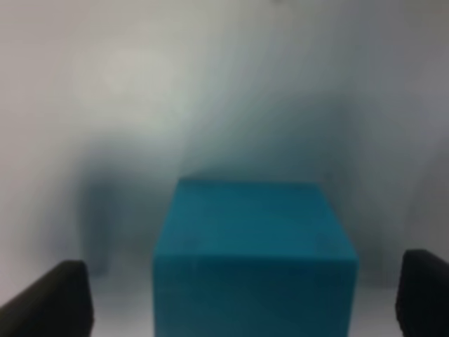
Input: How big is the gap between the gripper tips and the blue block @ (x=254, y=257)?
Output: 0.028 meters
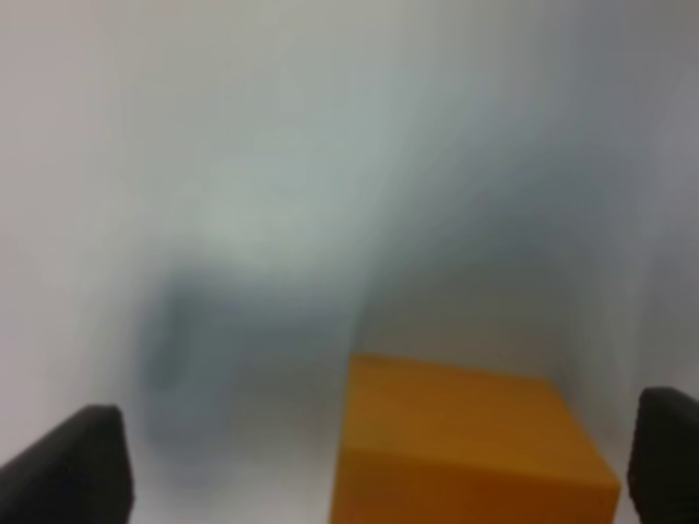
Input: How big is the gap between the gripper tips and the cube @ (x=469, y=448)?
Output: 0.019 meters
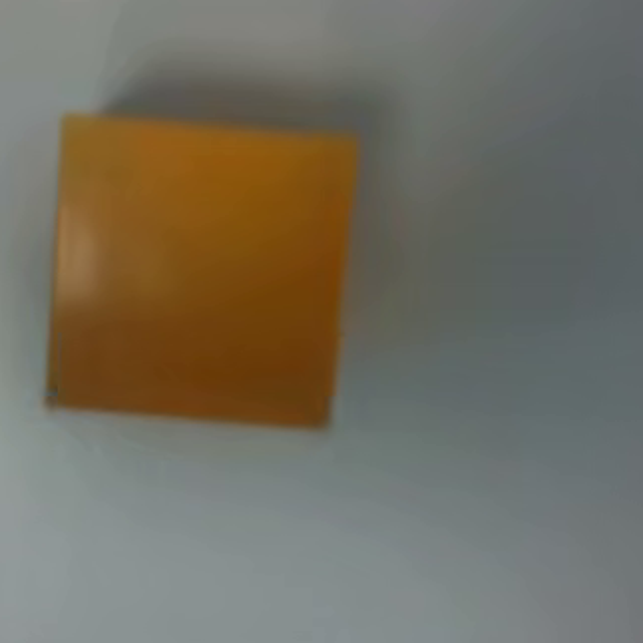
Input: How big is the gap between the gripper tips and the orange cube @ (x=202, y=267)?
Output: 0.053 meters
